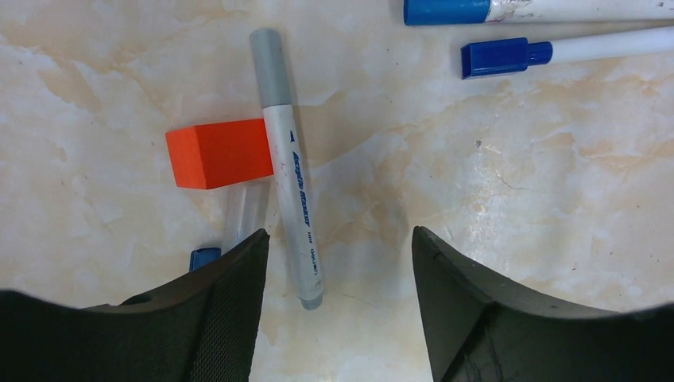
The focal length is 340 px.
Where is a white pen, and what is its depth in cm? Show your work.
Pixel: (291, 174)
Edges: (264, 28), (314, 308)
Size in the image = √((314 - 264)² + (308 - 28)²) = 284 px
True size ≈ 12.6 cm
Depth = focal length · true size / size in the image = 340 · 12.6 / 284 = 15.1 cm
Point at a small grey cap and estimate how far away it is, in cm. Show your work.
Pixel: (265, 37)
Edges: (264, 29), (276, 105)
Size in the image = √((276 - 264)² + (105 - 29)²) = 77 px
True size ≈ 3.1 cm
Depth = focal length · true size / size in the image = 340 · 3.1 / 77 = 13.7 cm
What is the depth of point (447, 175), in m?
0.155
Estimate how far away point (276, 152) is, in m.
0.144
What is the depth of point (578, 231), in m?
0.159
